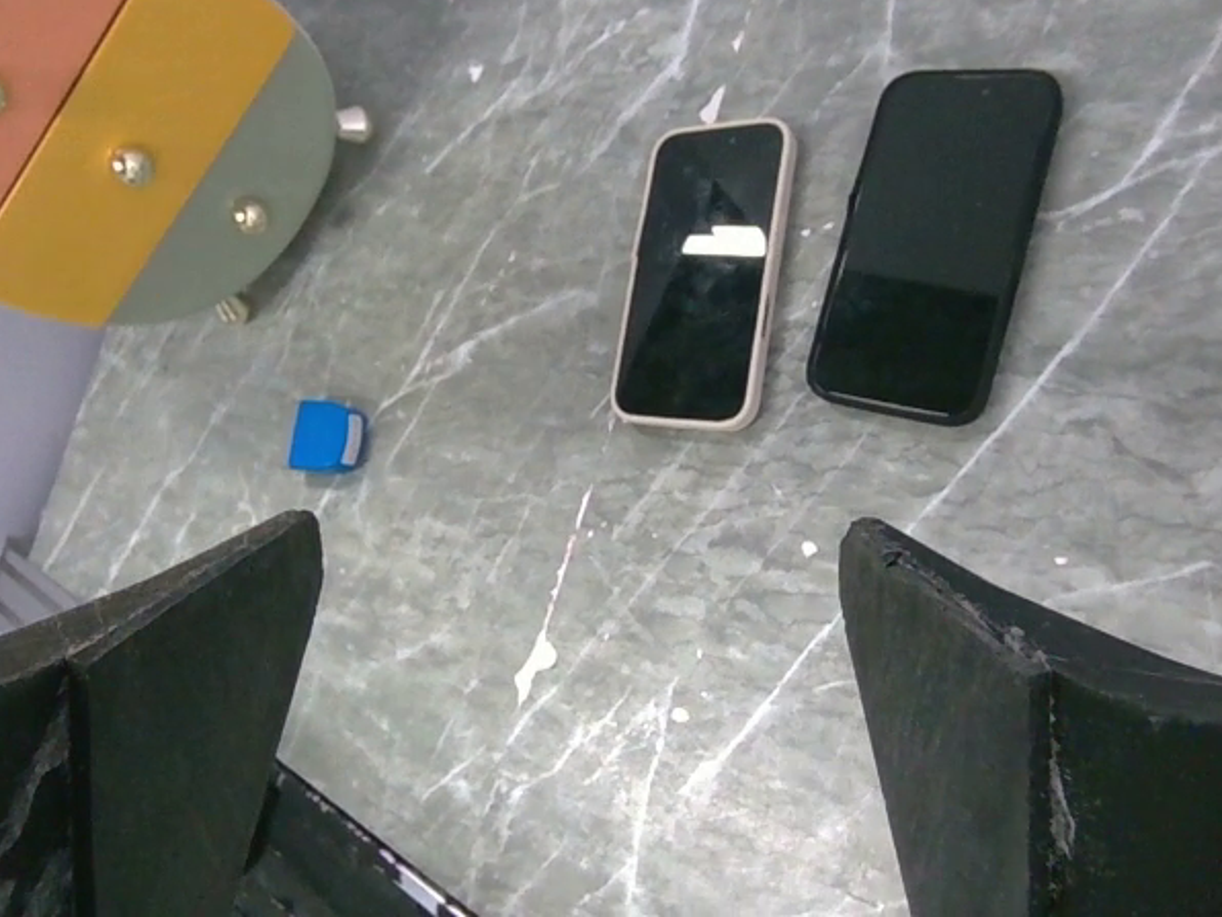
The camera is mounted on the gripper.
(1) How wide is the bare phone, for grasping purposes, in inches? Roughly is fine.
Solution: 3
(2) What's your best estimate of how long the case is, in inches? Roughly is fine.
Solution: 6
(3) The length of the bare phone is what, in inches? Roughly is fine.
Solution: 6
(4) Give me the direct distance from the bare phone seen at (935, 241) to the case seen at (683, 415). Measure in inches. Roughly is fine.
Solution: 5
